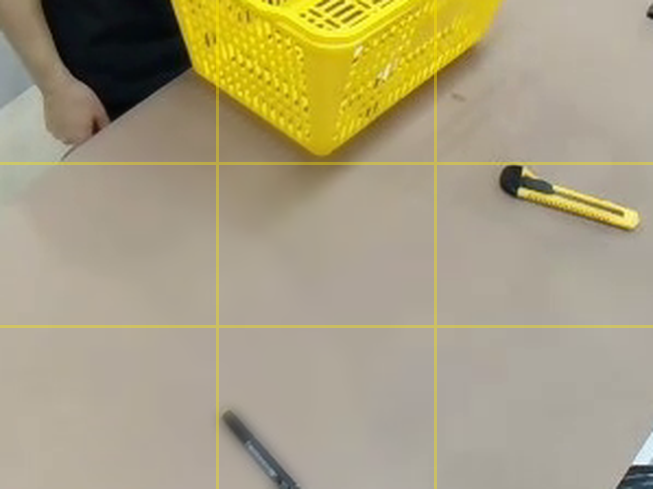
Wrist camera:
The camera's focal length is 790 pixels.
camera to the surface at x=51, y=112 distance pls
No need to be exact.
1016 mm

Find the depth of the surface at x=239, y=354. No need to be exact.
655 mm

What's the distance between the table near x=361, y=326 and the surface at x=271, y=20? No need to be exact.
267 mm

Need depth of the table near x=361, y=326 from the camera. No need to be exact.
676 mm

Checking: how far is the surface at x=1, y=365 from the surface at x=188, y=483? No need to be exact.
200 mm

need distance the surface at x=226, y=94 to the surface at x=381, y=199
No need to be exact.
209 mm

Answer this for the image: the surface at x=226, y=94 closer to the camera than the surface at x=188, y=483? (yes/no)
no

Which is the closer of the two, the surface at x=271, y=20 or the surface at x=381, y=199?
the surface at x=271, y=20

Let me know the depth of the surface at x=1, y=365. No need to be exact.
641 mm

